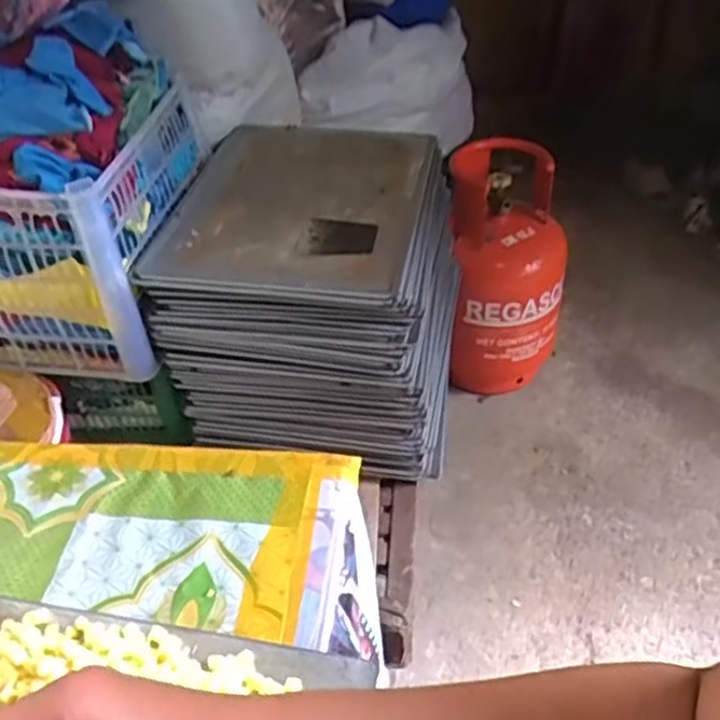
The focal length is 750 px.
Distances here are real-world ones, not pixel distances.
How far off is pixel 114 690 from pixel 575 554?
1303 millimetres

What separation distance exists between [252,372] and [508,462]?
2.798 feet

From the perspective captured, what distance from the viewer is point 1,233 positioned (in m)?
0.855

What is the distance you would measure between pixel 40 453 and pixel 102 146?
0.383m

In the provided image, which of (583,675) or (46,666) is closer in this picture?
(583,675)

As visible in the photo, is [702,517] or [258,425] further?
[702,517]

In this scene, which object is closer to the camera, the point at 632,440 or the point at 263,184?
the point at 263,184

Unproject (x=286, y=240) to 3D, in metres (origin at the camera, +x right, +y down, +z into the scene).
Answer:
(-0.093, -0.150, 0.942)

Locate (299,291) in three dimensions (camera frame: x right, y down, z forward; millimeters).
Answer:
(-73, -82, 891)

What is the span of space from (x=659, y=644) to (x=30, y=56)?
1.327m

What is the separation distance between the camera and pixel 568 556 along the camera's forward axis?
145.7 centimetres

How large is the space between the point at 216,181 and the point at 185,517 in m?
0.596

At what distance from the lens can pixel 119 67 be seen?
991 mm

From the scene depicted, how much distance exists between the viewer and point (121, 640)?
1.719 ft

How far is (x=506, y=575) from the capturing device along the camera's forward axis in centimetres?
144.0

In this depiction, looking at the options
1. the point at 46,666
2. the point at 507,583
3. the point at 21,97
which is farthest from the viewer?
the point at 507,583

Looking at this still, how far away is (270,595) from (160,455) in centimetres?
17.7

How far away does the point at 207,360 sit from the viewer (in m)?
0.943

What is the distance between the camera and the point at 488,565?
4.805ft

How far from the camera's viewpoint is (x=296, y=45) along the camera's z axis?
4.633 feet

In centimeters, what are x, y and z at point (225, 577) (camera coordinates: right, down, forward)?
(-10.4, 16.8, 57.6)

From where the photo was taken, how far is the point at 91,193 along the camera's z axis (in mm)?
814

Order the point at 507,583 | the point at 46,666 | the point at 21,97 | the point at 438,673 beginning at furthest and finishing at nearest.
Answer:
1. the point at 507,583
2. the point at 438,673
3. the point at 21,97
4. the point at 46,666
